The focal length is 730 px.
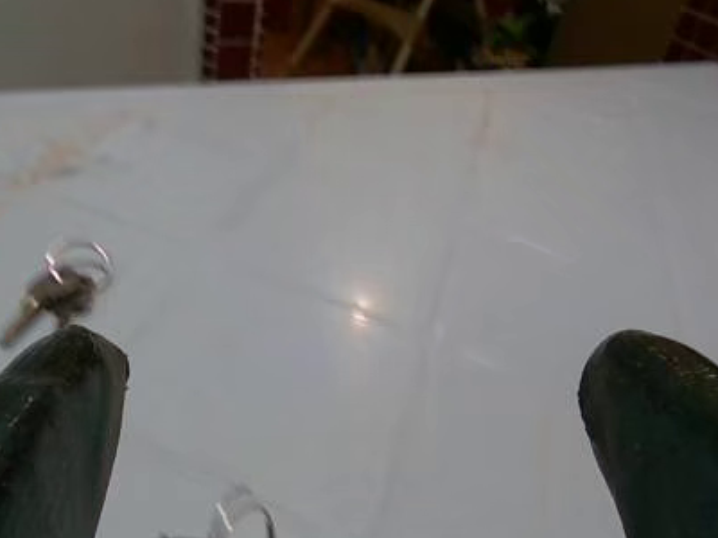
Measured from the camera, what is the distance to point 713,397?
0.08 m

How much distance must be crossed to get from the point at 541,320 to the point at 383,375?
91 millimetres

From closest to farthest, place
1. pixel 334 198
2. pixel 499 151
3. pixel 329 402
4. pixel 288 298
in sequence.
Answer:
1. pixel 329 402
2. pixel 288 298
3. pixel 334 198
4. pixel 499 151

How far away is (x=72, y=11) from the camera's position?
837 mm

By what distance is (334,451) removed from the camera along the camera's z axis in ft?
0.81

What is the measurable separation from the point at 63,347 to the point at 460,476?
0.19 m

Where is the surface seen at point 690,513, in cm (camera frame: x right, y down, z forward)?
(3.5, 2.6, 7.9)

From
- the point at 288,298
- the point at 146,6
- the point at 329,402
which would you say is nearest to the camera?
the point at 329,402

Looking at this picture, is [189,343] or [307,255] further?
[307,255]

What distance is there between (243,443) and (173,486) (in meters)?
0.03

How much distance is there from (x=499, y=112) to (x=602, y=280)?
223mm

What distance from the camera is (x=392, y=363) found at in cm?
29.4

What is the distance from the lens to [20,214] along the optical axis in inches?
13.50

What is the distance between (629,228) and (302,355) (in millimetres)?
236

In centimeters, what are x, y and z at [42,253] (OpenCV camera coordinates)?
(-14.3, -0.7, 31.8)

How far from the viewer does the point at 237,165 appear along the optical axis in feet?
1.39

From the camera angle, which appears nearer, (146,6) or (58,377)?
(58,377)

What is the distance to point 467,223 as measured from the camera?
16.01 inches

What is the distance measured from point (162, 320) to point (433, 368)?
11.2cm

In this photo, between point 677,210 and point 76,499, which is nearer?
point 76,499

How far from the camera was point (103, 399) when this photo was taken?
0.09 metres

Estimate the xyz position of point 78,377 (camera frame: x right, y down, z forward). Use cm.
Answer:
(-3.3, 1.3, 8.2)

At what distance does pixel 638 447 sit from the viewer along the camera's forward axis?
9.0cm
